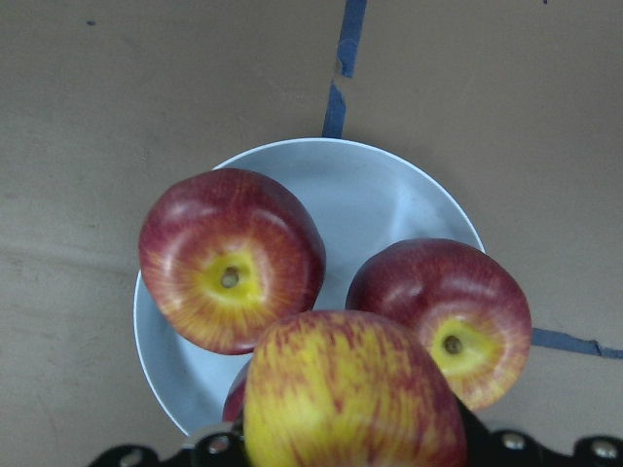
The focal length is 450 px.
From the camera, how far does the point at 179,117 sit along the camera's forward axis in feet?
0.758

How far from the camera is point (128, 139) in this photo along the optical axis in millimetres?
232

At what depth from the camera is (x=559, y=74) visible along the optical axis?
236mm

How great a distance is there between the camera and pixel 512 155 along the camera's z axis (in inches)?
9.51

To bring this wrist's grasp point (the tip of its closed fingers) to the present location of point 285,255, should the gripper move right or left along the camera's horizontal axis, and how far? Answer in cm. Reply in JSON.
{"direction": "left", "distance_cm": 2.3}

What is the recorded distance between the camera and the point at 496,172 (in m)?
0.243

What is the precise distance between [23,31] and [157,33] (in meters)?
0.065

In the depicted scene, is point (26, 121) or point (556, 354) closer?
point (26, 121)

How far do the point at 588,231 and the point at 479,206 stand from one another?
0.210 feet

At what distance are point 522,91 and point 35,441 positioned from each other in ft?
1.087

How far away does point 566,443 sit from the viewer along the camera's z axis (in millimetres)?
272

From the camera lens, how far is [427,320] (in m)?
0.181

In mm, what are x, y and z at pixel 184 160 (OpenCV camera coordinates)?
(-67, -39, 235)

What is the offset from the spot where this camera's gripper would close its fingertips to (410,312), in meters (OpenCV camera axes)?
(0.027, -0.026, 0.021)

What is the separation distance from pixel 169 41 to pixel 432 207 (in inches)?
6.17

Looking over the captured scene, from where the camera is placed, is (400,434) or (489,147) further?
(489,147)

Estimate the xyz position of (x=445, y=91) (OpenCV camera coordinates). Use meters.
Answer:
(0.069, -0.074, 0.235)

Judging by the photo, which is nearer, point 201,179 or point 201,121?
point 201,179

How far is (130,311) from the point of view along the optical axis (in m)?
0.247

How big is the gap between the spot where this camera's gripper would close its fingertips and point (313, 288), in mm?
45

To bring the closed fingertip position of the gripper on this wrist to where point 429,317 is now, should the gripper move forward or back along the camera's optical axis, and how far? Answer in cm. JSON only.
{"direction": "forward", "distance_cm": 2.0}

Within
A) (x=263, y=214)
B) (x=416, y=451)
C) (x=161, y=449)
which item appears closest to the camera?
(x=416, y=451)

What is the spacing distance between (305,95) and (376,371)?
0.162 m

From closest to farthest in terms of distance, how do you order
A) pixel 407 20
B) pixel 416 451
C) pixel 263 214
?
1. pixel 416 451
2. pixel 263 214
3. pixel 407 20

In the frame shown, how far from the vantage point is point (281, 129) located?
234 mm

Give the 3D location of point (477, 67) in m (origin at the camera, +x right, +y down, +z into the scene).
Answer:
(0.085, -0.087, 0.234)

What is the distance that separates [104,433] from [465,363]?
205mm
